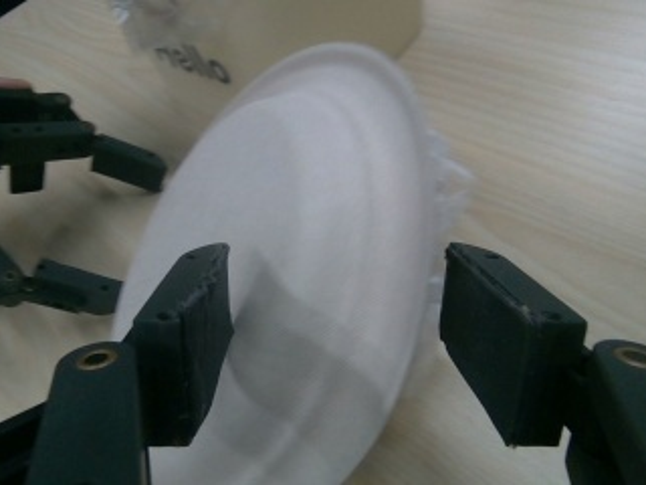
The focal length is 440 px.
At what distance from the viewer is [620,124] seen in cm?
21.4

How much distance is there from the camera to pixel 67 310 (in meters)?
0.187

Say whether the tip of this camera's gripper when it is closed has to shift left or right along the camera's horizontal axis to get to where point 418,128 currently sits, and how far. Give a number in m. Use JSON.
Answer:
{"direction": "right", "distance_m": 0.021}

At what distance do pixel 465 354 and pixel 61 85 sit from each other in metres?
0.398

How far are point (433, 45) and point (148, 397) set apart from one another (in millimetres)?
273

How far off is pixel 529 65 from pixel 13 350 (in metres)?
0.316

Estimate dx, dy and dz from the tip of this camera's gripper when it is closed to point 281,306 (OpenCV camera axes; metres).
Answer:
(-0.014, 0.010, 0.014)

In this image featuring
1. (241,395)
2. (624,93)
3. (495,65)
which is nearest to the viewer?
(241,395)

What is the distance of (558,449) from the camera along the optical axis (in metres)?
0.144

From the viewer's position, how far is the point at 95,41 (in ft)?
1.275

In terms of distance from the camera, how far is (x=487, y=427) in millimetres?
155

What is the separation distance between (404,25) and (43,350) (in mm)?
270

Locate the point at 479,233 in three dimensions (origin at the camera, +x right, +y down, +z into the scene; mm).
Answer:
(69, -4, 198)

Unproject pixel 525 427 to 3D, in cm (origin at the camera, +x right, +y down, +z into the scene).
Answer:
(3.3, 3.1, 7.4)

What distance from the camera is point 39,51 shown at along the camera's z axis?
40.5cm

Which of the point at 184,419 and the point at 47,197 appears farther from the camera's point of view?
the point at 47,197

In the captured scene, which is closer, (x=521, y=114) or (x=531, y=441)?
(x=531, y=441)

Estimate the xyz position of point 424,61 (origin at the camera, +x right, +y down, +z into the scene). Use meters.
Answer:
(0.061, -0.110, 0.270)

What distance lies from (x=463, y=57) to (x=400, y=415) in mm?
208

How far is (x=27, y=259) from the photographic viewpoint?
0.253 m

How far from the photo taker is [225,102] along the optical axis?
25.1 centimetres

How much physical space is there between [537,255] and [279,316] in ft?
0.390

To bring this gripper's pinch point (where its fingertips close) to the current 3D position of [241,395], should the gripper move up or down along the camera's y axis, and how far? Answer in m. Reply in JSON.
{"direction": "down", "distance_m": 0.030}

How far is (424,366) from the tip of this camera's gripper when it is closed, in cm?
7.8

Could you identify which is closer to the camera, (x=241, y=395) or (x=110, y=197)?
(x=241, y=395)

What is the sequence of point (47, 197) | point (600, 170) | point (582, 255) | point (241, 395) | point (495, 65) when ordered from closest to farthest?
point (241, 395)
point (582, 255)
point (600, 170)
point (495, 65)
point (47, 197)

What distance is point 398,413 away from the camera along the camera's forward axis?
16.4cm
